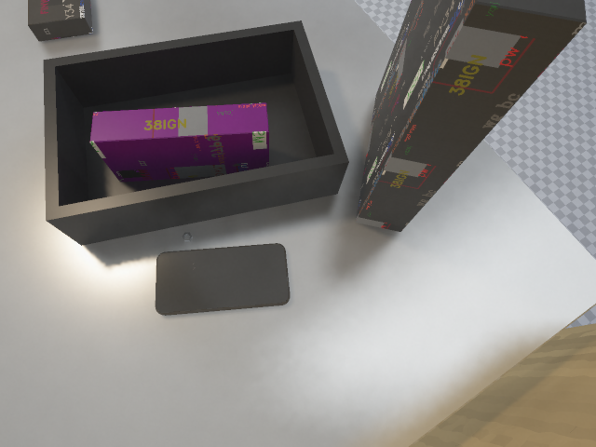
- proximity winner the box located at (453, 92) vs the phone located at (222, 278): the box
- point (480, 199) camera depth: 19 in
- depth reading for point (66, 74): 17 in
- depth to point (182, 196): 15 in
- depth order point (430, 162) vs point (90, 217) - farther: point (90, 217)
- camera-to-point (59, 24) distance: 20 in
